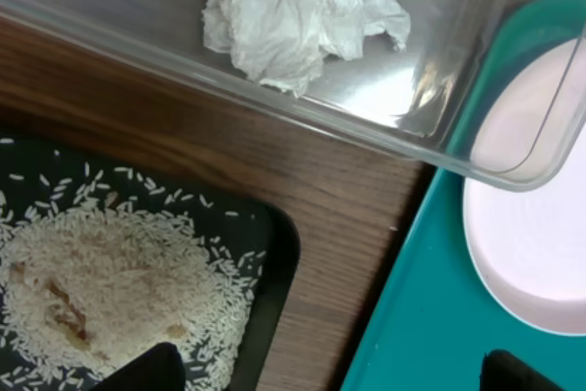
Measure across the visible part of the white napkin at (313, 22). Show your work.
Physical span ≈ 10.1 cm
Opposite edges: (204, 22), (409, 22)
Span in pixels = 409 - 204 = 205 px
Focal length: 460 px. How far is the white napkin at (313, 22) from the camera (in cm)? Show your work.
Distance from the camera = focal length * physical span / span in pixels = 460 * 10.1 / 205 = 22.7 cm
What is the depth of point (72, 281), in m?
0.246
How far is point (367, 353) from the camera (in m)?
0.292
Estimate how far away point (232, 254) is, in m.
0.262
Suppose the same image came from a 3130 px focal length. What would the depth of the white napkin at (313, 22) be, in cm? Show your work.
Distance from the camera = focal length * physical span / span in pixels = 3130 * 10.1 / 205 = 154.2 cm
